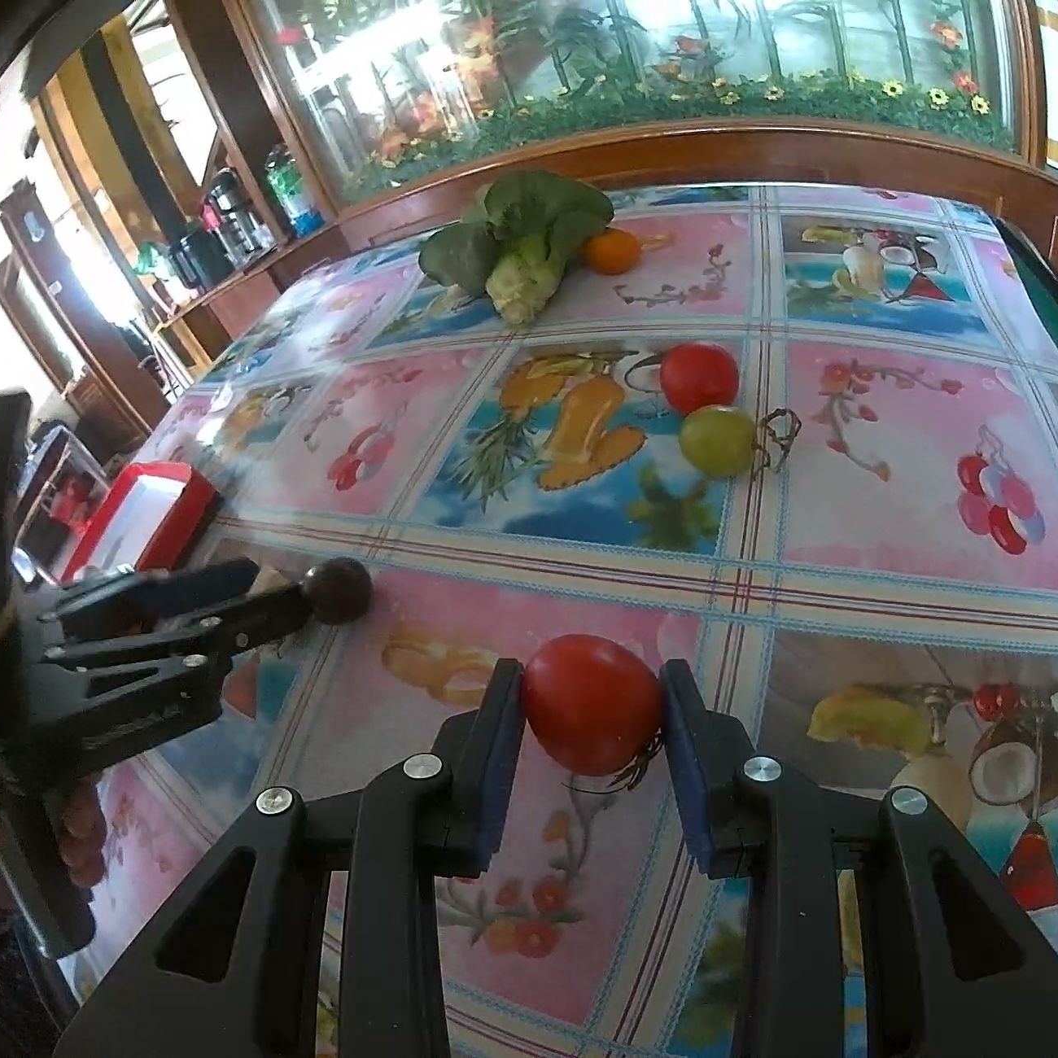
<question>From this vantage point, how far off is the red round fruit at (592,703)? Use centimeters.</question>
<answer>10.1 centimeters.</answer>
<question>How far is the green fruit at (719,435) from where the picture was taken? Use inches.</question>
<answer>6.3 inches.</answer>
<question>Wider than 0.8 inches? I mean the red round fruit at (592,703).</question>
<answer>Yes.</answer>
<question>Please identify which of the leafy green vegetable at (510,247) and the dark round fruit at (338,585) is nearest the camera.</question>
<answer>The dark round fruit.</answer>
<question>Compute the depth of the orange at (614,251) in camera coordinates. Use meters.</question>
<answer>0.275 meters.</answer>
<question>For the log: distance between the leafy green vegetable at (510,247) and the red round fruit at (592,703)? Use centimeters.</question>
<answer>26.1 centimeters.</answer>
